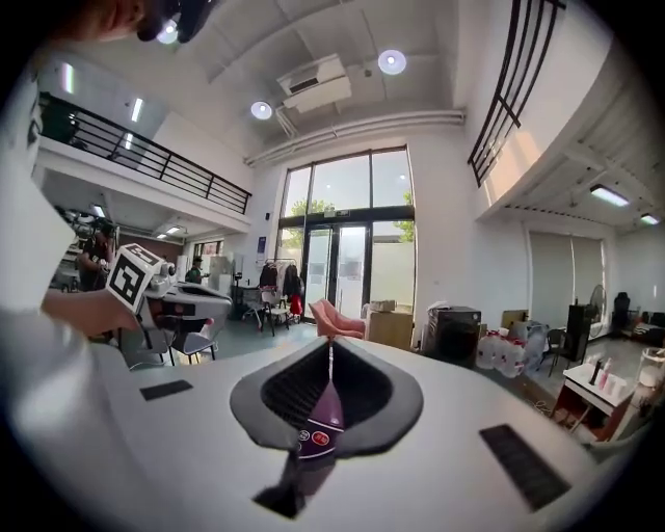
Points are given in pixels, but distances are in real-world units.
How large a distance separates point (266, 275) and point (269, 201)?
2.198 meters

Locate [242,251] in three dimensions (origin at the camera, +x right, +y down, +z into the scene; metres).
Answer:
(-2.772, -0.259, 4.410)

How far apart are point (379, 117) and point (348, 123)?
0.754 m

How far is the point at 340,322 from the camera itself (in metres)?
2.186

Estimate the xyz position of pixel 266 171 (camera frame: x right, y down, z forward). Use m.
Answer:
(-2.171, -2.875, 4.490)

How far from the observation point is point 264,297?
9.839 ft

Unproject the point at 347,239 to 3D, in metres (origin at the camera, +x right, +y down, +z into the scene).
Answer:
(0.323, -0.482, 3.570)

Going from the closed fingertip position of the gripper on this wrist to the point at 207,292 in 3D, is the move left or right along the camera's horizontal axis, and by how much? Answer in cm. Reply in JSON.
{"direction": "left", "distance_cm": 22.1}

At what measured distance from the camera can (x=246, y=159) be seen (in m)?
4.283

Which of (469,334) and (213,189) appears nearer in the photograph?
(469,334)

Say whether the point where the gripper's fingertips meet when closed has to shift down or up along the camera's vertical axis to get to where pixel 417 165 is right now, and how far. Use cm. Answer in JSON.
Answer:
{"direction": "up", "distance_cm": 212.1}

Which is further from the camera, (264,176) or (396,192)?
(264,176)

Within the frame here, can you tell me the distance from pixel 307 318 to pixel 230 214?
3492mm

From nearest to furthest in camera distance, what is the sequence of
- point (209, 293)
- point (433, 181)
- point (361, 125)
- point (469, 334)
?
point (209, 293) < point (469, 334) < point (433, 181) < point (361, 125)

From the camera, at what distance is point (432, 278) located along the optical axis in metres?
2.570

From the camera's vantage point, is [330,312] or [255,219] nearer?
[330,312]

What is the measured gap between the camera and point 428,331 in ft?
6.822

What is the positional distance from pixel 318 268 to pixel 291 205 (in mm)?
2067

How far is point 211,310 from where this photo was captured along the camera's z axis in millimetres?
207

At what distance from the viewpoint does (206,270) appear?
489.8 cm

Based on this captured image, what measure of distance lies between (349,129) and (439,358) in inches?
194.70

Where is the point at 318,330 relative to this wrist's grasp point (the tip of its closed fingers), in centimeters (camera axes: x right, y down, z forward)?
(-17.7, 81.5, 172.7)

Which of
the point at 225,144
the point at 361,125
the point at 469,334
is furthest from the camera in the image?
the point at 225,144

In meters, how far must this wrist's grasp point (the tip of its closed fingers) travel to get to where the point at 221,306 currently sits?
0.213

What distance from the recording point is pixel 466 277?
2326 millimetres

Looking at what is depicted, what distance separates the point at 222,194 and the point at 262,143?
258.7 centimetres

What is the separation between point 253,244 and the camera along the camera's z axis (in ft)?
14.019
